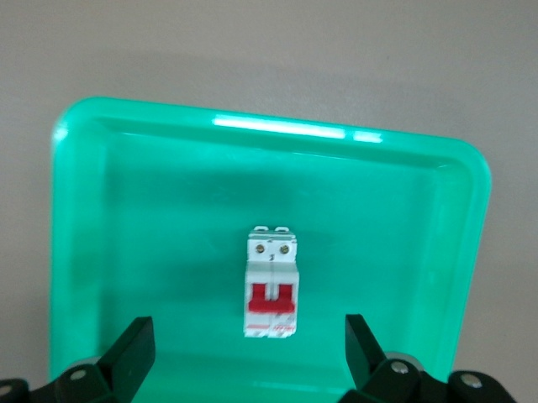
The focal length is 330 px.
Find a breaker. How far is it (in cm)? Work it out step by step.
Location: (271, 294)
Edges: (246, 281), (298, 283)
Size in pixels = sqrt((298 - 246)^2 + (283 - 281)^2) = 52 px
True size: about 3.5 cm
Distance from the camera = focal length * true size / size in pixels = 330 * 3.5 / 52 = 22.2 cm
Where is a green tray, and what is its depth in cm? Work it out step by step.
Location: (127, 211)
Edges: (53, 242), (469, 287)
Size in pixels = sqrt((469 - 53)^2 + (287 - 242)^2) = 418 px
True size: about 33.4 cm
Distance from the camera = focal length * true size / size in pixels = 330 * 33.4 / 418 = 26.4 cm
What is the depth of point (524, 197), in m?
0.28
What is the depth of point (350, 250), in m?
0.28
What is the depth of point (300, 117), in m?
0.27
